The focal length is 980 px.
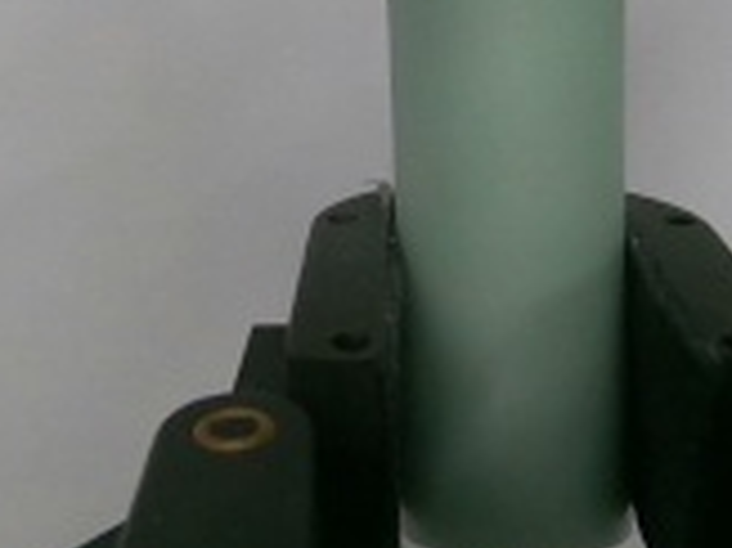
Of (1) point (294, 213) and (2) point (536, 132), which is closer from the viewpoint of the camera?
(2) point (536, 132)

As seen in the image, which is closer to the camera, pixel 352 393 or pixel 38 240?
pixel 352 393

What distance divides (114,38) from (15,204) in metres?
0.033

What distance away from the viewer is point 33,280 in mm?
157

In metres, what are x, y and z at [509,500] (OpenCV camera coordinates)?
(0.013, 0.021, 0.091)

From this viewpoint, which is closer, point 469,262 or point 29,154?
point 469,262

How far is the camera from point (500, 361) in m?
0.088

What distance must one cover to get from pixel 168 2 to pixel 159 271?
0.048m

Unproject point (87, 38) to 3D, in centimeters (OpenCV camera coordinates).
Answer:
(-4.7, -4.0, 16.6)

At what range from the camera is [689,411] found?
78 millimetres

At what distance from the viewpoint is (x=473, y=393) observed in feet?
0.294

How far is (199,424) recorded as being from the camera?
2.94 inches

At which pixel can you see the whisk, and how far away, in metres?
[505,132], 0.083 metres

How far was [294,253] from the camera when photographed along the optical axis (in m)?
0.159

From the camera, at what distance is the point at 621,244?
3.55 inches

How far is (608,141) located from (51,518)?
0.105 meters

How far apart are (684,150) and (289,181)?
0.222ft

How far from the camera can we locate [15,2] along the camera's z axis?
16.7 cm
